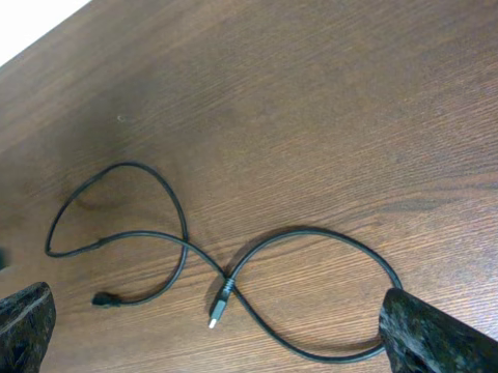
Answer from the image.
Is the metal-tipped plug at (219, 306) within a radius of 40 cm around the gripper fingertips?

Yes.

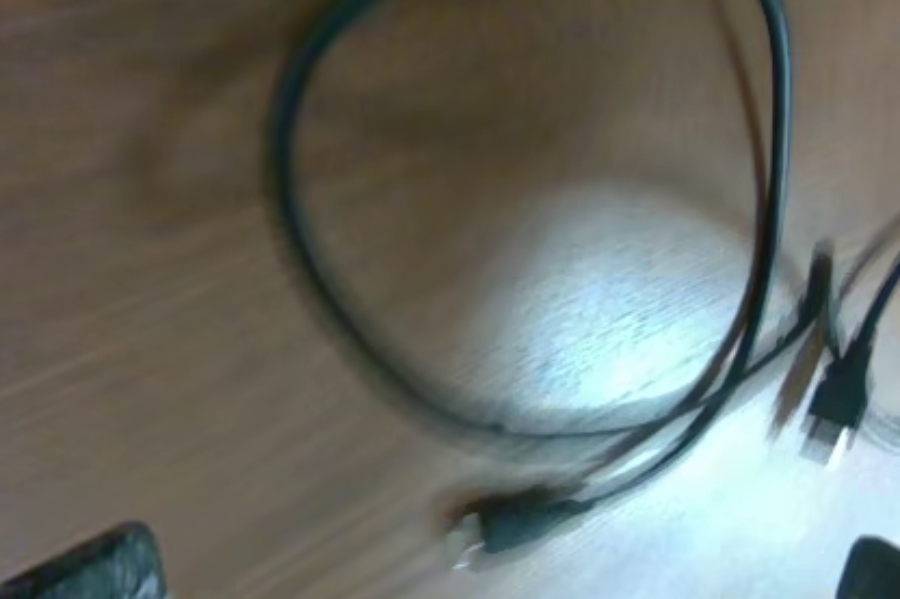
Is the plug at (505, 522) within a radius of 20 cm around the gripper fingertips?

Yes.

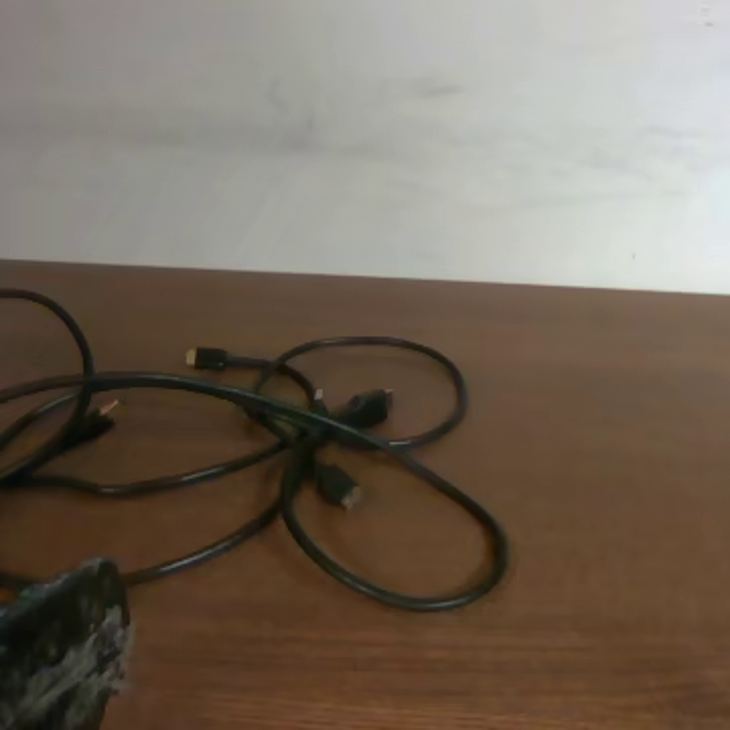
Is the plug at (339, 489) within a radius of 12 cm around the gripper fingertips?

No.

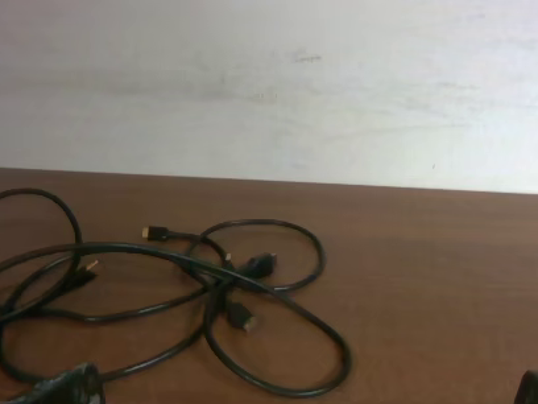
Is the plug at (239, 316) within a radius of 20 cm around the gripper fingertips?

No.

